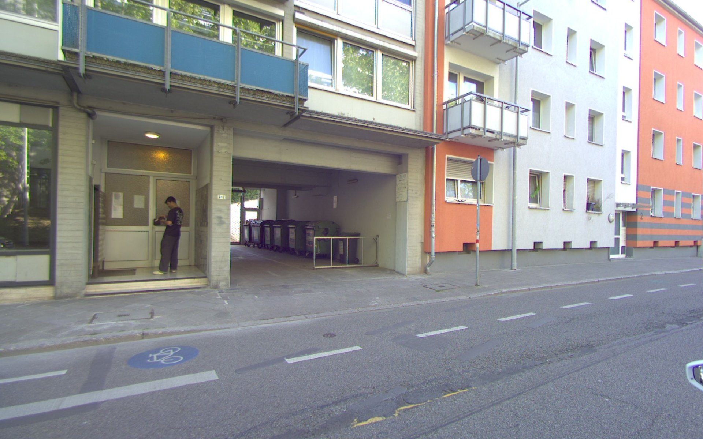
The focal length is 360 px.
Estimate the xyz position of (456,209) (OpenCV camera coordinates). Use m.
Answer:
(3.13, -0.38, 11.07)

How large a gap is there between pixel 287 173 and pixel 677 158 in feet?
68.3

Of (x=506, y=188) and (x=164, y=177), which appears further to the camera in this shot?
(x=506, y=188)

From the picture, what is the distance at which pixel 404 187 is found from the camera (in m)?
10.3

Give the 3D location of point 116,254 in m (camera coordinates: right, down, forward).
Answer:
(-5.87, 0.77, 8.89)

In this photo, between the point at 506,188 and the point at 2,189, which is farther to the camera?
the point at 2,189

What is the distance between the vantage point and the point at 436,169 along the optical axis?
10.7 meters

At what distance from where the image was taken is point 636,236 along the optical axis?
17156 millimetres

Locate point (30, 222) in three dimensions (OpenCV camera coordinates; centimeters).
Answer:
(-1511, 3, 1682)

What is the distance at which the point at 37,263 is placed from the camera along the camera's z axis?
6.32 m

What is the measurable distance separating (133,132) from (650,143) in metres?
22.9

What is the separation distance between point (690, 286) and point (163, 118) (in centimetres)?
1340

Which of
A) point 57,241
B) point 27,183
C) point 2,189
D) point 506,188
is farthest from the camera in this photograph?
point 27,183

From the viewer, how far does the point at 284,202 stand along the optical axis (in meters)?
19.5

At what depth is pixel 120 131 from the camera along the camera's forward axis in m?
8.52

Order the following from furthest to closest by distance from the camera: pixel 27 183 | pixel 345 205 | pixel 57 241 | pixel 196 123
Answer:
pixel 27 183
pixel 345 205
pixel 196 123
pixel 57 241

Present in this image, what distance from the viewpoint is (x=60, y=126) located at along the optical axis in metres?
6.36

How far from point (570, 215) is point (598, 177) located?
271 cm

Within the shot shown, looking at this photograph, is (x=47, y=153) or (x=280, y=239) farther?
(x=280, y=239)

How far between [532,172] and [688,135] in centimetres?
1390

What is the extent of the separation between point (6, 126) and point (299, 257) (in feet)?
28.3

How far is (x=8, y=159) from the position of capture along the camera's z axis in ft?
42.0

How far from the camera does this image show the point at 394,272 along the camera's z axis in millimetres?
10097
